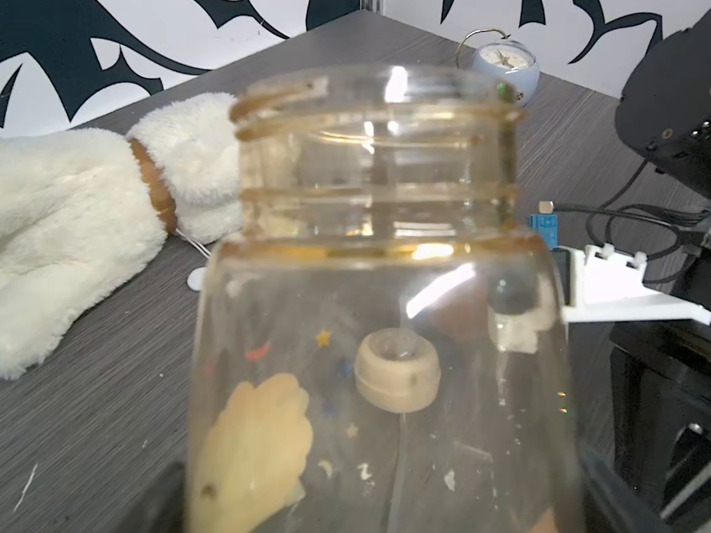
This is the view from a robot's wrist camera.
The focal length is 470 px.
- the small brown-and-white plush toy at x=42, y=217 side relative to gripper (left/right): left
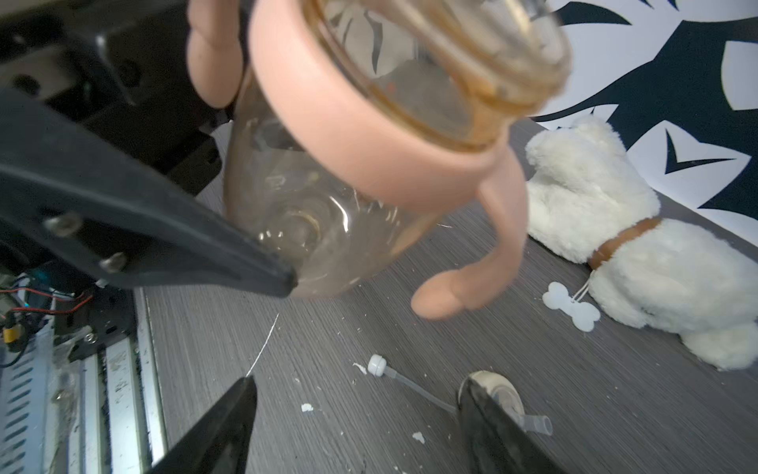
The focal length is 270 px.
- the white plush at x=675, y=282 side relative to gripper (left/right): right
